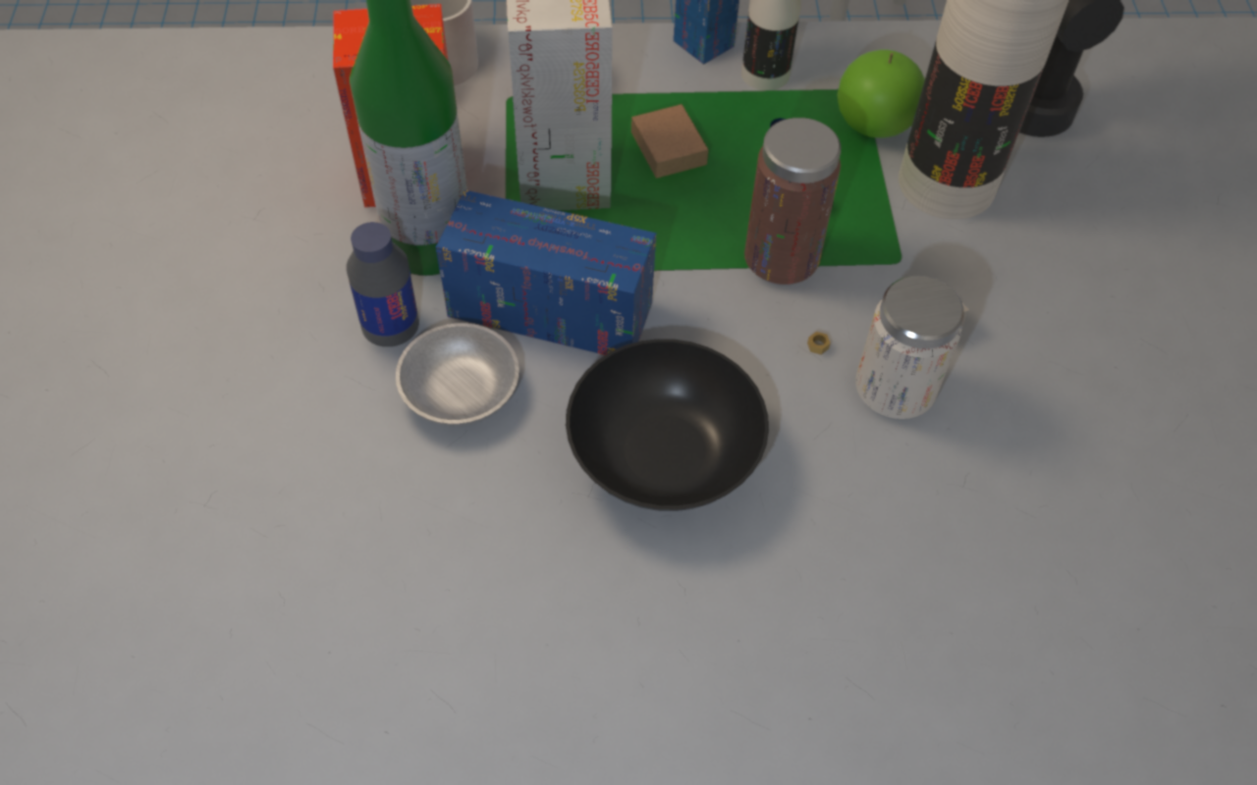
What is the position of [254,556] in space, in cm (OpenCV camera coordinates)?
(-27.2, 12.0, 91.4)

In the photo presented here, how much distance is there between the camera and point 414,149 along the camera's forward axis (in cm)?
94.5

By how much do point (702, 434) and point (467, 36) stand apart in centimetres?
46.0

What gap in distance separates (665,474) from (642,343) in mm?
103

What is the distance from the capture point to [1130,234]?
110.9 centimetres

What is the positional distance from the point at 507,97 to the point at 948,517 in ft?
1.877

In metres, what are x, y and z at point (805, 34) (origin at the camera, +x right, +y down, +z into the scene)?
(0.176, -0.356, 1.250)

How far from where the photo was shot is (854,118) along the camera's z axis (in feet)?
3.722

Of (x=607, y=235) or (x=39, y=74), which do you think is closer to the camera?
(x=607, y=235)

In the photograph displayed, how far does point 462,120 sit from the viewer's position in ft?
3.848

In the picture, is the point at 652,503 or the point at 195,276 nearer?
the point at 652,503

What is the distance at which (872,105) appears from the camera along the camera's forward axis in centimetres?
111.6

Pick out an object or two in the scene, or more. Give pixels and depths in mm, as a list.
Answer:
- bowl (667,424): 981 mm
- bottle (381,287): 961 mm

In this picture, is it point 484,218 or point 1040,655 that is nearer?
point 1040,655

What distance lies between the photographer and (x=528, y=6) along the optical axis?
3.143ft

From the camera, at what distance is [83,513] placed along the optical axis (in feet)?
3.056

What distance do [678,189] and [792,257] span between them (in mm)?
149

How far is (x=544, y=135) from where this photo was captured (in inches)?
40.69
